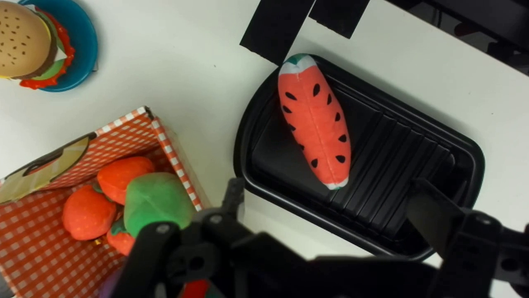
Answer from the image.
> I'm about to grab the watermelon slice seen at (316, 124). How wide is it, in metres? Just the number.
0.053
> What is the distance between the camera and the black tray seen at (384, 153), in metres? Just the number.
0.332
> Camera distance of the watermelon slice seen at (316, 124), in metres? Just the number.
0.279
